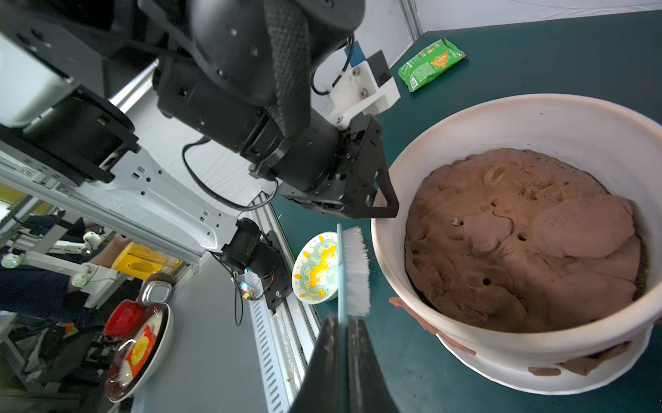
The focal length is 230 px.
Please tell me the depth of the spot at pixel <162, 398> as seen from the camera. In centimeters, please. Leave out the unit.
51.2
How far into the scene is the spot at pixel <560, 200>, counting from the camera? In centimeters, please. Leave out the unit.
20.7
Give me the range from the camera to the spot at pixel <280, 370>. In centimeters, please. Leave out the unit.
39.7
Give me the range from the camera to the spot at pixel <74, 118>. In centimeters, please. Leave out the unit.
24.9
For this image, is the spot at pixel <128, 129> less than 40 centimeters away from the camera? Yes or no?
Yes.
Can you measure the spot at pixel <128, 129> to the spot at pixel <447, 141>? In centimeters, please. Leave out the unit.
38.3
